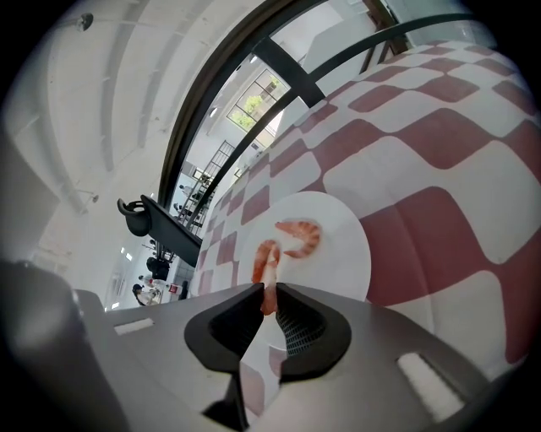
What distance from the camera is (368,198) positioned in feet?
0.289

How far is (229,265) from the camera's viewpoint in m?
0.219

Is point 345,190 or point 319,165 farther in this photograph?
point 319,165

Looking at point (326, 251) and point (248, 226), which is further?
point (248, 226)

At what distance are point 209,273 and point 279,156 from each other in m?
0.311

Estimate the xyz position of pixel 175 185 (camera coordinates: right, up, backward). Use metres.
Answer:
(-0.471, 0.172, -0.536)

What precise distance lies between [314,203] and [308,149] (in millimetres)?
114

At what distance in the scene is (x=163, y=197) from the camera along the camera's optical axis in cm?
57.1

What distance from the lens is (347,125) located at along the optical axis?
0.134 metres

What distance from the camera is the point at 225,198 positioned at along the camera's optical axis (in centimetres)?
45.0

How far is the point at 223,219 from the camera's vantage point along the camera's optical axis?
356 millimetres

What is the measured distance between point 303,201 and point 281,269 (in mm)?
73

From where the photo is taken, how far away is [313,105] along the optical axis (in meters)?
0.283

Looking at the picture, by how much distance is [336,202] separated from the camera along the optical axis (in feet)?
0.322

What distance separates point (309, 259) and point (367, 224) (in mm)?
53

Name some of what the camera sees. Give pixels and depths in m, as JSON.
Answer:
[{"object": "white plate", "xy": [343, 252], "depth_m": 0.083}]

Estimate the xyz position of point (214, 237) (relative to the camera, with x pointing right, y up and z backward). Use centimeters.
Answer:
(-16.7, -5.2, -35.7)

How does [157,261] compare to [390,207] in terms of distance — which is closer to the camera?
[390,207]
